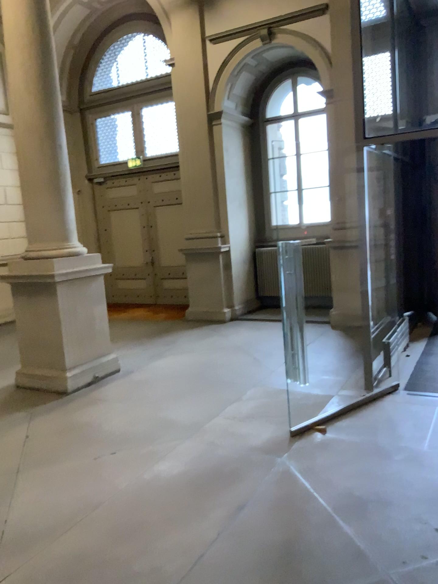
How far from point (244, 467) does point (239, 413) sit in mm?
964

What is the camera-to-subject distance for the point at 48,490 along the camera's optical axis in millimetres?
3301

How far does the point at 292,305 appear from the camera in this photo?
3.77 m

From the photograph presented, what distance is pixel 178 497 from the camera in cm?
311

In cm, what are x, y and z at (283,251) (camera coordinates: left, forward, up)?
(-49, 377, 30)

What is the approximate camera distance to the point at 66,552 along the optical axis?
2.65 metres

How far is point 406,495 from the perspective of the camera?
2951mm

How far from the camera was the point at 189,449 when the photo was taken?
376cm

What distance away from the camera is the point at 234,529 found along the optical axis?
2.75 meters

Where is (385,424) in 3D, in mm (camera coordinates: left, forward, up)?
(-1333, 3939, -1079)

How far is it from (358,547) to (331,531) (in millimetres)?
183

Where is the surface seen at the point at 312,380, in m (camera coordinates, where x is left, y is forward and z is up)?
(-0.93, 4.92, -0.91)

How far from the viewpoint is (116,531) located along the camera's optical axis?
281 cm

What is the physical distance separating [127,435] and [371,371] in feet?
7.62

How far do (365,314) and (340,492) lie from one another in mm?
2028

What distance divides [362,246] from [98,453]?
116 inches

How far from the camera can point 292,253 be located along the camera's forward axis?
3789 millimetres
